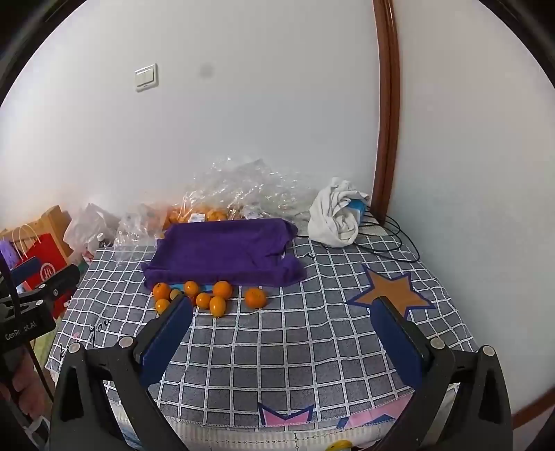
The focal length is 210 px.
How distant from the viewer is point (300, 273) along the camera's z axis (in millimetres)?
450

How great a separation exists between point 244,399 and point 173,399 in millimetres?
115

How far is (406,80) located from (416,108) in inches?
4.50

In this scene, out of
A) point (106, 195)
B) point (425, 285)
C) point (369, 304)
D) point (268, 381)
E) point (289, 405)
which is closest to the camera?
point (289, 405)

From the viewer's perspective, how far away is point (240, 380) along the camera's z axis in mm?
271

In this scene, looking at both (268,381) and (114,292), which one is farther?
(114,292)

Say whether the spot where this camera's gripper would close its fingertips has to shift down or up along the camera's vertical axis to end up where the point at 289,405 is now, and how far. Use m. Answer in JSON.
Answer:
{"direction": "down", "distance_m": 0.208}

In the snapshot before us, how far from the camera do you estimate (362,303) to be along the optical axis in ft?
1.257

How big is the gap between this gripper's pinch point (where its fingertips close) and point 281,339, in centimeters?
24.4

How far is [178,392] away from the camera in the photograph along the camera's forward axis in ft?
0.789

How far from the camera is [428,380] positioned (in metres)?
0.049

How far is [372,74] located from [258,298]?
760 mm

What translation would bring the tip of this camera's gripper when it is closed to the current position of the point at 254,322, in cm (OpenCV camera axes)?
(-4.9, 12.0, 23.5)

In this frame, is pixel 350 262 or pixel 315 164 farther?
pixel 315 164

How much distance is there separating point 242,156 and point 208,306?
481 millimetres

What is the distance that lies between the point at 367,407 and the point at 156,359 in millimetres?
308

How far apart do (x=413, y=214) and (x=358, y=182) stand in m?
0.245

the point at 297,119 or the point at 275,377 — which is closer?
the point at 275,377

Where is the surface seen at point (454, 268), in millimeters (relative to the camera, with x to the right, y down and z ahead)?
(428, 80, 397)

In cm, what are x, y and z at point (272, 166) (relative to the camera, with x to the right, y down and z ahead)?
(-3.1, -23.2, 68.5)

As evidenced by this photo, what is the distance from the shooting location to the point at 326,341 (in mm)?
320

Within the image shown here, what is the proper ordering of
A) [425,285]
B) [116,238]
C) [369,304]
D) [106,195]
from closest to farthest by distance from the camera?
[369,304] < [425,285] < [116,238] < [106,195]

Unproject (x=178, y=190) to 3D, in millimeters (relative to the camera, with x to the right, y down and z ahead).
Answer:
(-366, -164, 689)

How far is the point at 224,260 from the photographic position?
0.506 m

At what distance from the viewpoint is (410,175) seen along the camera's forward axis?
1.854 feet

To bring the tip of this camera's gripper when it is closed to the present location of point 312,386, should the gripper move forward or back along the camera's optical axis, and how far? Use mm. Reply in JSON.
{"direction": "forward", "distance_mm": 131}

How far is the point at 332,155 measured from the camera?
0.681 m
